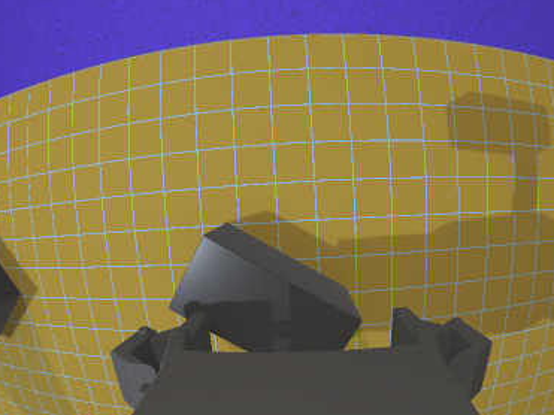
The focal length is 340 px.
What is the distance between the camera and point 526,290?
20.1 centimetres

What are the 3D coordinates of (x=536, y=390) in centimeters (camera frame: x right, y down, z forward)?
(22.8, 15.6, 20.5)

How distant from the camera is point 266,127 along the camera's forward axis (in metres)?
0.203

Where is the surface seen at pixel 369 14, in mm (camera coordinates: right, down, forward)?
(280, -610, 924)

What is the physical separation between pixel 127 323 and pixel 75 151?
12.7cm

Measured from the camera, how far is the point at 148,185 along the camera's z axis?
0.686 ft

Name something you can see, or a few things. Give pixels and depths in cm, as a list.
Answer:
- block (263, 297): 15.2 cm

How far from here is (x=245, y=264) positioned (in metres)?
0.152

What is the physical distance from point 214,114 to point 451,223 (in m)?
0.166

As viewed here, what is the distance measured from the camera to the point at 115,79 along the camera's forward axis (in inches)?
8.10

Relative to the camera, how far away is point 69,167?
8.31 inches

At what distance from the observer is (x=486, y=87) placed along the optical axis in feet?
0.636

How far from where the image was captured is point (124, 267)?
0.213m

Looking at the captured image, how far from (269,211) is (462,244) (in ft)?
0.422
